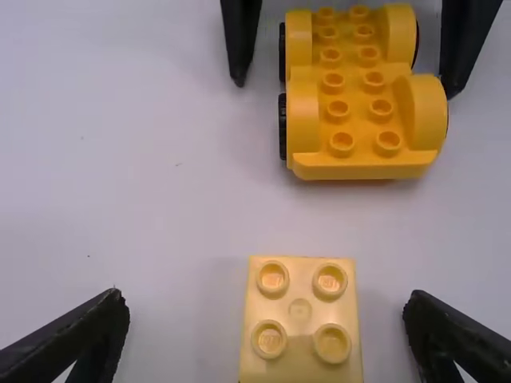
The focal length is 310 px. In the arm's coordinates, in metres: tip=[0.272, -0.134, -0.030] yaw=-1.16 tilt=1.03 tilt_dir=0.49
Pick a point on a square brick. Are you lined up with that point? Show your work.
Square brick: pixel (301, 309)
Spot straight below the gripper: (263, 307)
Error right in the picture ≈ 0.012 m
Error up in the picture ≈ -0.003 m
Picture right, in the arm's axes = (cos(yaw), sin(yaw)) = (cos(-1.16), sin(-1.16)) = (0.399, -0.917)
Picture up, in the arm's axes = (-sin(yaw), cos(yaw)) = (0.917, 0.399)
Move = error right * picture right + error up * picture up = 0.012 * (0.399, -0.917) + (-0.003) * (0.917, 0.399) = (0.002, -0.012) m
Target = tip + move = (0.272, -0.134) + (0.002, -0.012) = (0.274, -0.146) m
Length of the move = sqrt(0.002^2 + (-0.012)^2) = 0.012 m
Lined up (within 0.02 m)? 0.012 < 0.02, so yes
